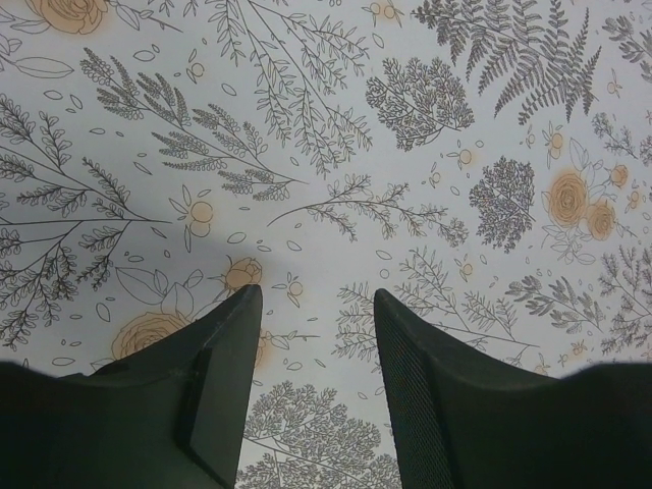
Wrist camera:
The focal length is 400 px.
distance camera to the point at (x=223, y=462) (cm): 9.7
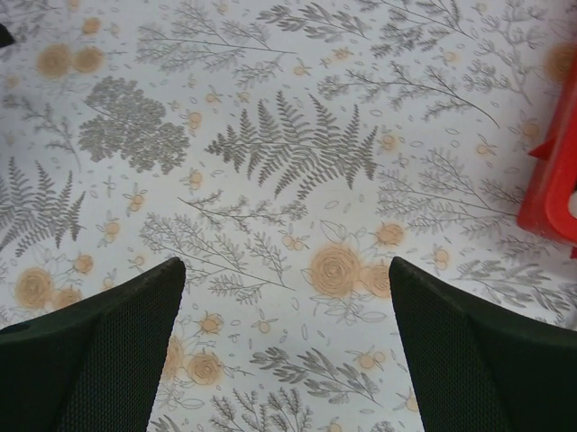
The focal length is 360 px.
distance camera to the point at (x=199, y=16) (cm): 35.5
